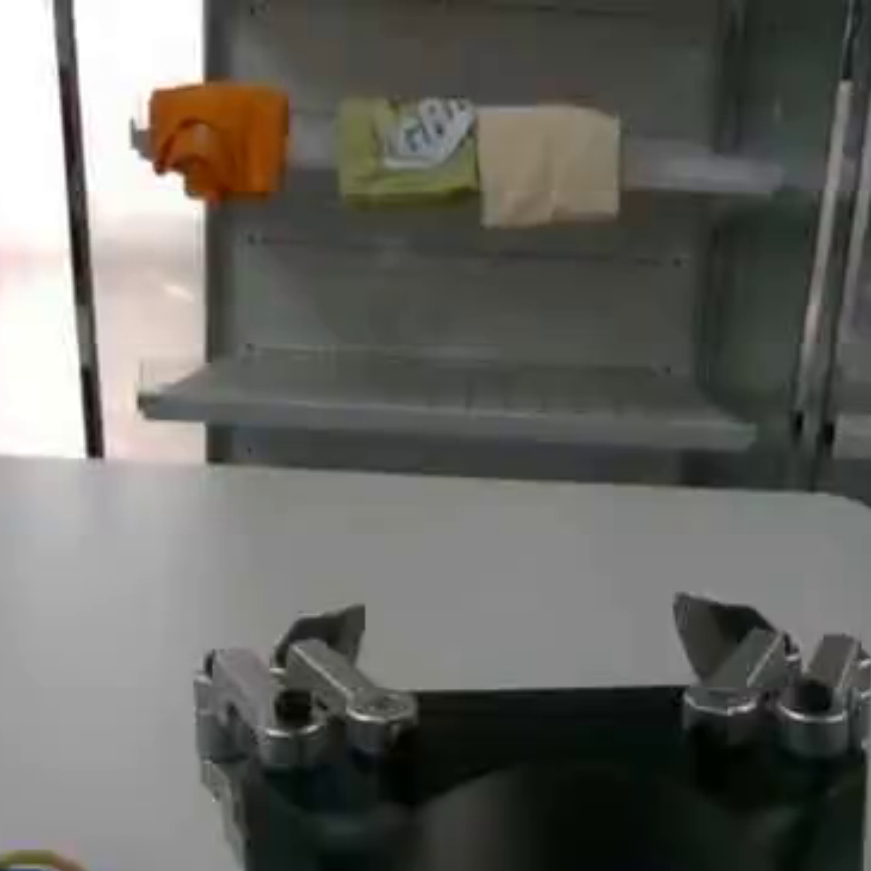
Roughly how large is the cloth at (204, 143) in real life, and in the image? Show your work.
True size ≈ 18.7 cm
Edges: (149, 143), (285, 143)
Size in the image = 285 - 149 = 136 px
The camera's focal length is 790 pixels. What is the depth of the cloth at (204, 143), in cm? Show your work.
Distance = focal length * true size / size in the image = 790 * 18.7 / 136 = 108.6 cm
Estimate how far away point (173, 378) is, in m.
1.24
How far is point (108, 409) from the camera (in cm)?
174.5
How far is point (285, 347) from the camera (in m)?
1.50
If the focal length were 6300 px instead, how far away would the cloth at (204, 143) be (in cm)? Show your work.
Distance = focal length * true size / size in the image = 6300 * 18.7 / 136 = 866.2 cm
